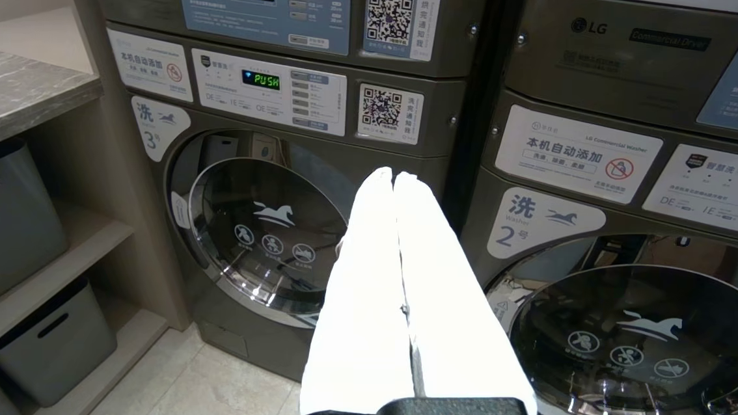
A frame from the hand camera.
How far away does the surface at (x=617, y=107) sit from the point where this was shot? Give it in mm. 547 millimetres
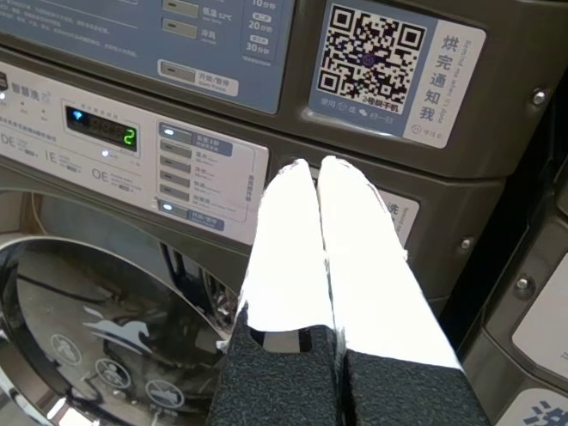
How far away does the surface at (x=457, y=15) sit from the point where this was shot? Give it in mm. 332 millimetres
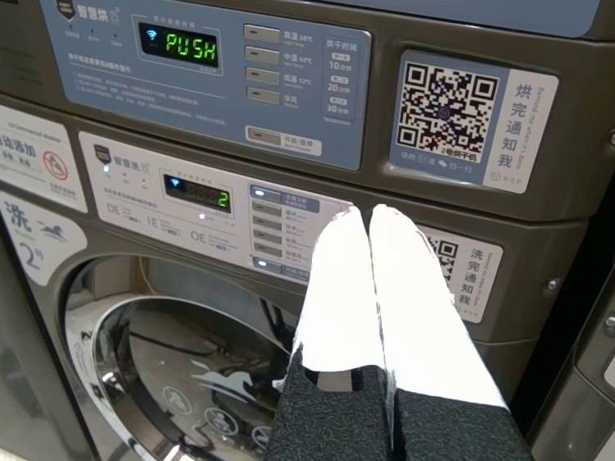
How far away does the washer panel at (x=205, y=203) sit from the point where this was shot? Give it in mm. 495 millimetres
